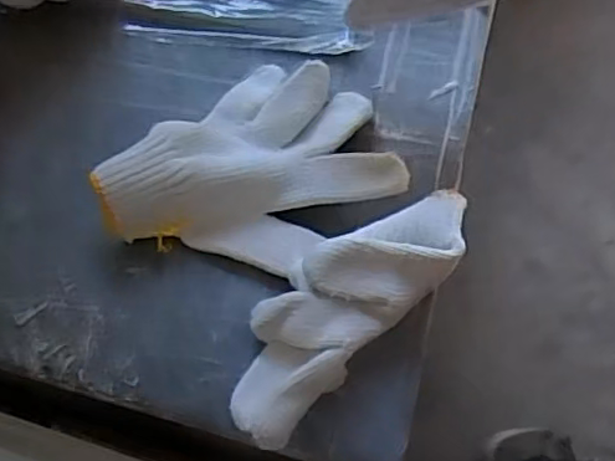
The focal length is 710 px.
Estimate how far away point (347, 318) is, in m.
0.374
